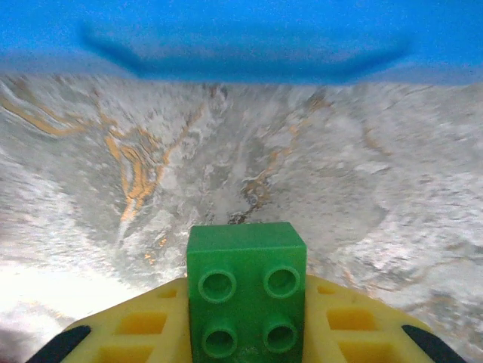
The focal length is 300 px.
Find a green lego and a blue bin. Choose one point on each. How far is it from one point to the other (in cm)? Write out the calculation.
Green lego: at (247, 268), depth ≈ 7.7 cm
Blue bin: at (327, 41), depth ≈ 6.7 cm
Offset in the image plane ≈ 5.7 cm
Depth offset = 7.7 - 6.7 = 1.0 cm
Distance = √(offset in the image plane² + depth offset²) = √(5.7² + 1.0²) = 5.8 cm
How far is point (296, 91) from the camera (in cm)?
12.2
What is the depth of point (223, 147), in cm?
12.3
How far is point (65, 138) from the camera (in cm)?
11.8
